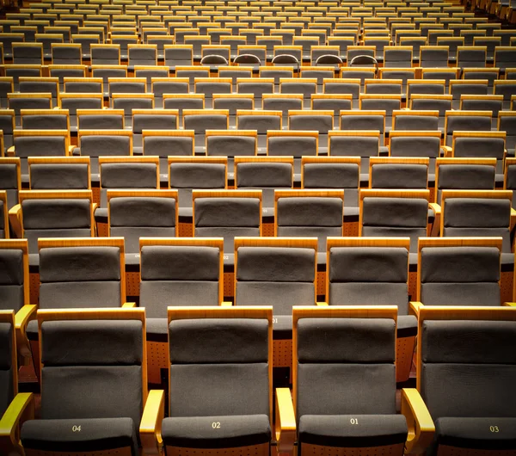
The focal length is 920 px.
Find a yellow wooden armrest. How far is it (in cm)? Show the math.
Pixel: (416, 422)
Endpoints: (411, 388), (421, 452)
Apparent size = √((421 - 411)² + (452 - 388)²) = 65 px
Real size ≈ 27.7 cm
Depth = focal length · real size / apparent size = 920 · 27.7 / 65 = 392.1 cm
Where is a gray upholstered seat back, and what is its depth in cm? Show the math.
Pixel: (92, 369)
Endpoints: (41, 371), (142, 367)
Apparent size = √((142 - 41)² + (371 - 367)²) = 101 px
Real size ≈ 45.0 cm
Depth = focal length · real size / apparent size = 920 · 45.0 / 101 = 409.9 cm
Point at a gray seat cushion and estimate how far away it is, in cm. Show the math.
Pixel: (353, 432)
Endpoints: (299, 430), (407, 429)
Apparent size = √((407 - 299)² + (430 - 429)²) = 108 px
Real size ≈ 44.6 cm
Depth = focal length · real size / apparent size = 920 · 44.6 / 108 = 379.9 cm
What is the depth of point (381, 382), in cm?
415.6
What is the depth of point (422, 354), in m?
4.187
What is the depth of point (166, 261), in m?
4.895
